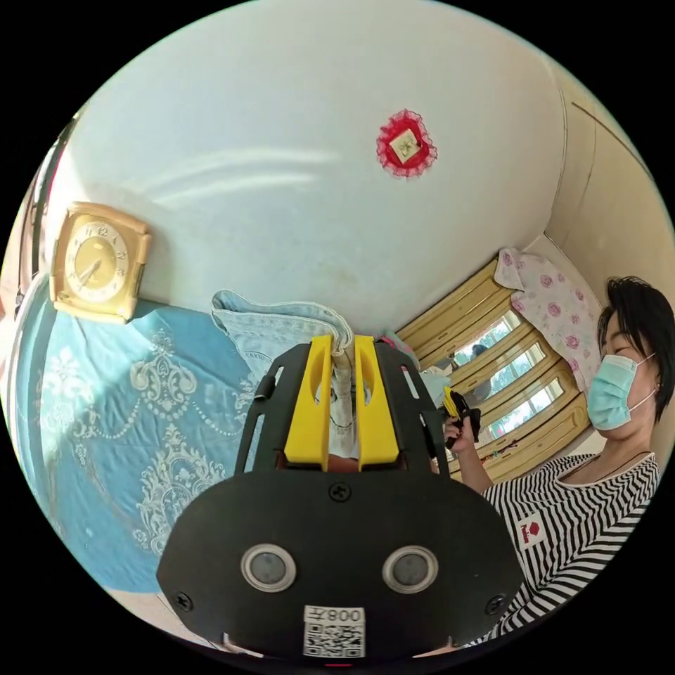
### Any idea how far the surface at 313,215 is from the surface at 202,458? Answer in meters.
roughly 1.225 meters

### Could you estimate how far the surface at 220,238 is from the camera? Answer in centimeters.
roughly 71.7 centimeters

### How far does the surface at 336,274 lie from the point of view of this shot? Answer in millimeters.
roughly 1217 millimeters

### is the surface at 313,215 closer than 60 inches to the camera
yes

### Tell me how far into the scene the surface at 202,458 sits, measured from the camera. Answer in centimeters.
roughly 64.0 centimeters

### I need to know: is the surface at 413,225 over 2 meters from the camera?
no

